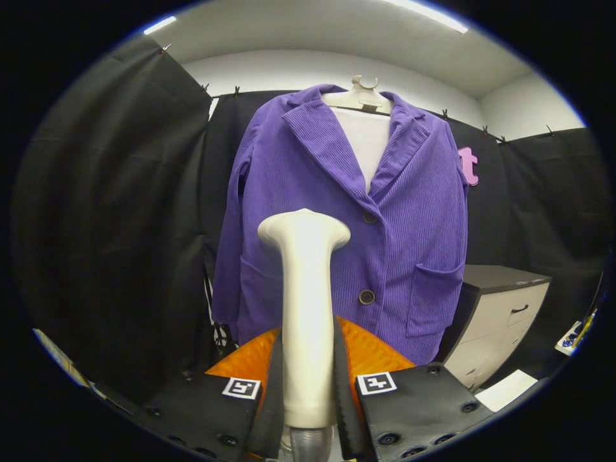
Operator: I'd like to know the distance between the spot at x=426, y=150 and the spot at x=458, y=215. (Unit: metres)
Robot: 0.147m.
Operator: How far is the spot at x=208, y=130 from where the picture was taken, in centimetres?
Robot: 102.4cm.
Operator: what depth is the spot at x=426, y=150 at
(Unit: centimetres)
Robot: 31.4cm.
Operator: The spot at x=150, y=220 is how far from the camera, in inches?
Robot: 26.9in.
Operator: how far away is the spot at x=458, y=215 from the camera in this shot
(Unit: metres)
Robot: 0.306m.
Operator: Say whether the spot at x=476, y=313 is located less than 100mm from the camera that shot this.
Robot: No.
